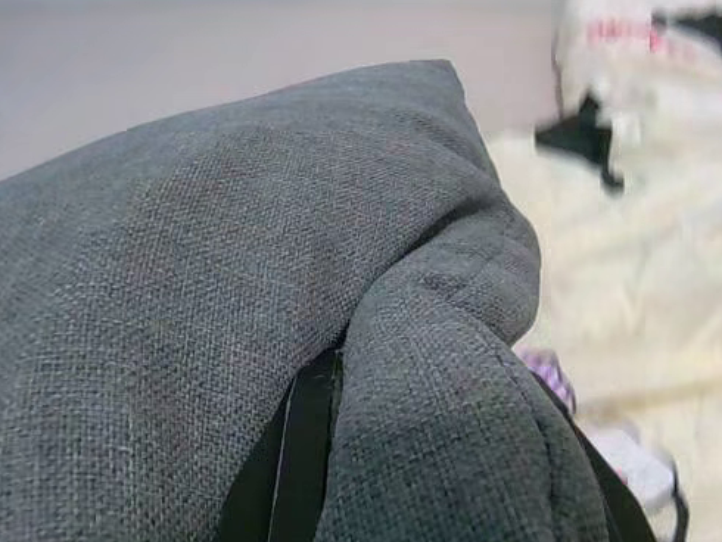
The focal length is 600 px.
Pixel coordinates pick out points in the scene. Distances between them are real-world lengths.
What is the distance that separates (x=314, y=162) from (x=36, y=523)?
0.088 metres

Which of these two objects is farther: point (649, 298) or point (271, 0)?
point (271, 0)

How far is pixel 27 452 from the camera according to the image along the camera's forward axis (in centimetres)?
7.0

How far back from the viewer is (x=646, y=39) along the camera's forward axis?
63.8 centimetres

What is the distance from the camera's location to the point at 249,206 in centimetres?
11.4

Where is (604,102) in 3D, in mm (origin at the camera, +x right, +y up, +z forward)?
(229, 159, 561)

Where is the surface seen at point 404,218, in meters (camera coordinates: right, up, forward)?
(0.009, 0.011, 0.130)

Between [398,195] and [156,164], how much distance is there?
0.052 m

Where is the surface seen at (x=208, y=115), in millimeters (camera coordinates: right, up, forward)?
(-38, 39, 149)

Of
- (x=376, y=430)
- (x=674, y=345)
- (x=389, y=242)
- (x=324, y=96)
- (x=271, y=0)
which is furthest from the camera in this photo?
(x=271, y=0)

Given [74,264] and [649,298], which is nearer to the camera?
[74,264]

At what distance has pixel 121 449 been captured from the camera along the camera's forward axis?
2.86 inches

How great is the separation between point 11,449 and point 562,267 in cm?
41.7

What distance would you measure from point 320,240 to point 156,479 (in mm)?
56

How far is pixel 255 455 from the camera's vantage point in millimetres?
76

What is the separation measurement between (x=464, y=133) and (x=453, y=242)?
7.1 cm

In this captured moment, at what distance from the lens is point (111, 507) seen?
0.068 m

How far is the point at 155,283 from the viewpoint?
9.2 cm

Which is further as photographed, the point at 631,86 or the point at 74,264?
the point at 631,86

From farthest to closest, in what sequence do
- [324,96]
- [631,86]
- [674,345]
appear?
[631,86]
[674,345]
[324,96]

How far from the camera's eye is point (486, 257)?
0.121 meters

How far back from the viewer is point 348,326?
0.107 meters

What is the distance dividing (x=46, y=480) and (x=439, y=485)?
0.045 m
